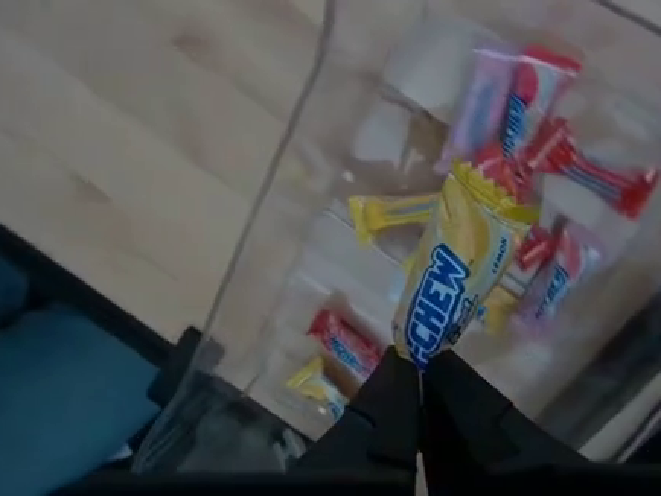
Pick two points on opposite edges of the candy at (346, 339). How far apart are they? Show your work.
Physical size: about 2.1 cm
Edge pixels: (332, 357), (356, 329)
Apparent size = sqrt((356 - 332)^2 + (357 - 329)^2) = 37 px
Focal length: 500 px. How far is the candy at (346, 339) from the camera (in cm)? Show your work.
Depth = focal length * physical size / apparent size = 500 * 2.1 / 37 = 28.4 cm
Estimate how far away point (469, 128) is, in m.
0.233
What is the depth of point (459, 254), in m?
0.096
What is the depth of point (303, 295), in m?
0.279
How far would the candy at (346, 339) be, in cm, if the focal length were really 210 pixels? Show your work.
Depth = focal length * physical size / apparent size = 210 * 2.1 / 37 = 11.9 cm
